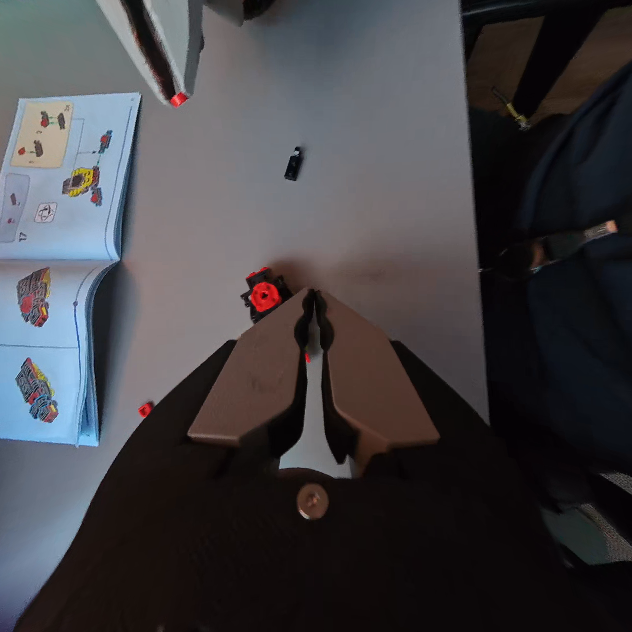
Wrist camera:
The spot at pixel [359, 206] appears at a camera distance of 18.1 cm.
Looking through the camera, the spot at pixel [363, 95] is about 19.0 cm away.
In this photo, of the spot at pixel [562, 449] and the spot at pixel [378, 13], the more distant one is the spot at pixel [562, 449].
